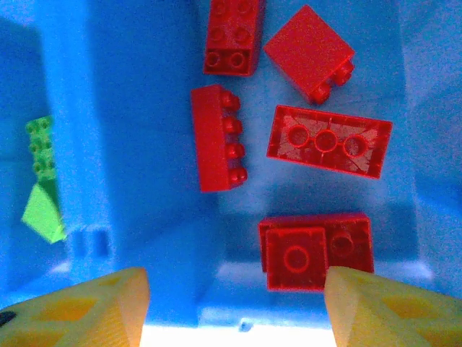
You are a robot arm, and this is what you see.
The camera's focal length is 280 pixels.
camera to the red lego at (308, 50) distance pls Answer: 15.0cm.
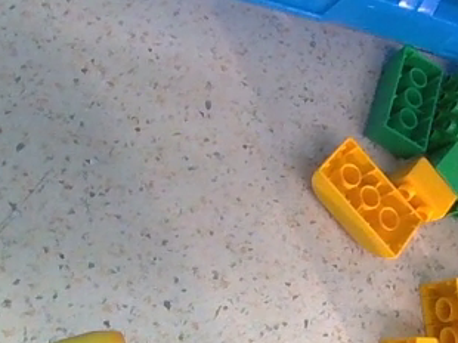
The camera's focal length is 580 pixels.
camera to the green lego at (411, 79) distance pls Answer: 35.7cm.
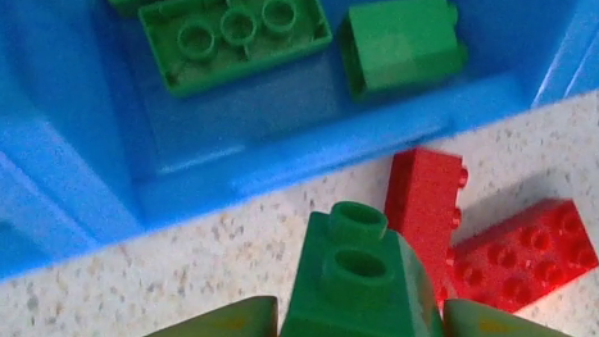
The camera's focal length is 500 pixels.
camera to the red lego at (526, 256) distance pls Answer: 20.5cm.
